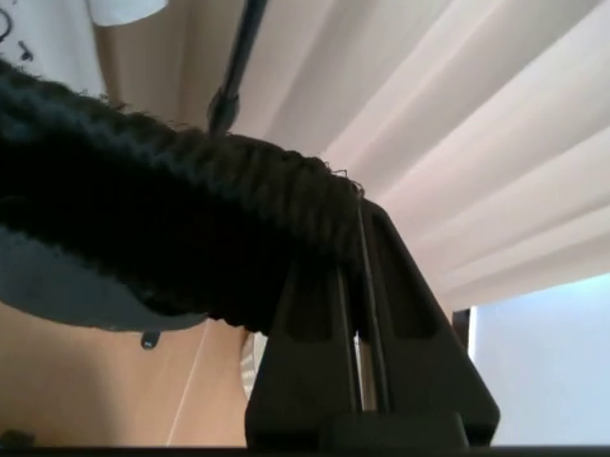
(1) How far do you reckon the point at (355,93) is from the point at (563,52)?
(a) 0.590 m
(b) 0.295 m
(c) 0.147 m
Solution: (b) 0.295 m
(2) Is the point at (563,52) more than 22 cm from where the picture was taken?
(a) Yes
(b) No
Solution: (a) Yes
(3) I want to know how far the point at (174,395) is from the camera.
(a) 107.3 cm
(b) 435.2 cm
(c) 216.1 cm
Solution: (a) 107.3 cm
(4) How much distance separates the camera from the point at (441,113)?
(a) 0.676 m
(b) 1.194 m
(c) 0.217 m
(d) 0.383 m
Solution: (a) 0.676 m
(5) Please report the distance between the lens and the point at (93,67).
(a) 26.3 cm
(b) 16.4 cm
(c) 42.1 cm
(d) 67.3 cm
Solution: (d) 67.3 cm
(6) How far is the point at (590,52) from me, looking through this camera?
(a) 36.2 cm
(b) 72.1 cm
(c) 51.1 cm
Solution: (c) 51.1 cm
